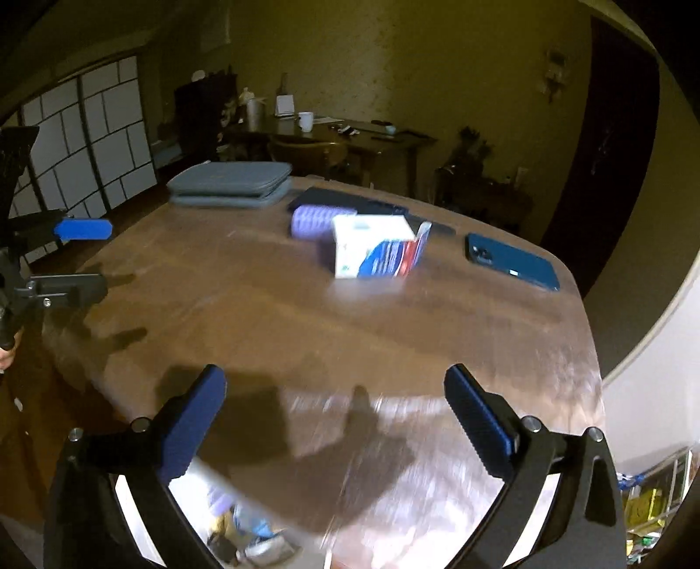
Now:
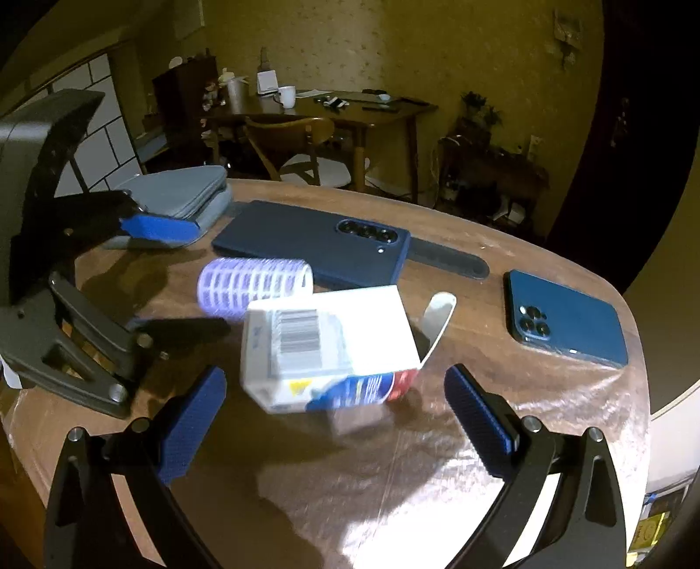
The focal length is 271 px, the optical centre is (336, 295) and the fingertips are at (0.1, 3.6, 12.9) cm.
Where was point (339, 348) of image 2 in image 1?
[379, 230]
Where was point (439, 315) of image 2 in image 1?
[423, 231]
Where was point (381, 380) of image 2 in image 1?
[398, 248]
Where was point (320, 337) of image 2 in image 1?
[370, 227]
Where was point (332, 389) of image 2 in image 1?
[376, 248]
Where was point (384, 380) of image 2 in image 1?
[399, 248]
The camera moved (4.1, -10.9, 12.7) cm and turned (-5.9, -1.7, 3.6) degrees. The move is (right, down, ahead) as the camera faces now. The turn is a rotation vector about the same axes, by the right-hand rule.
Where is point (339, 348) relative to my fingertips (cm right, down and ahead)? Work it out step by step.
Match in image 1: (379, 230)
Lens distortion: small
With the camera's turn undone = (379, 230) rotated by (5.9, 1.7, -3.6) degrees = (384, 196)
Parallax in y = 196 - 348 = -152 px
Pixels from centre = 196 - 295 = -99 px
Depth = (focal length * move down - pixels from centre * move ahead) / parallax = (271 * (-10.9) - (-99) * 12.7) / (-152) = (-2953.9 - (-1257.3)) / (-152) = -1696.6 / (-152) = 11.2 cm
Right of the camera = (x - centre x) * depth / focal length = (339 - 336) * 11.2 / 271 = 0.1 cm
Down from the camera = (y - centre y) * depth / focal length = (348 - 295) * 11.2 / 271 = 2.2 cm
From the fingertips = (right, down, depth) - fingertips = (0.1, 2.2, 11.2) - (0.1, 3.6, 12.9) = (0.0, -1.4, -1.7) cm
Between the fingers? no
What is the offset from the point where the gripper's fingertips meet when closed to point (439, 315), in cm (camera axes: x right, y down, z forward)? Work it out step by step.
Match in image 1: (423, 231)
Lens distortion: too large to triangulate
Depth ~ 12.7 cm
Right of the camera ~ 5.1 cm
Down from the camera ~ 1.0 cm
From the fingertips = (right, down, depth) - fingertips = (5.1, 1.0, 12.7) - (0.1, 3.6, 12.9) = (5.0, -2.6, -0.2) cm
Between the fingers? no
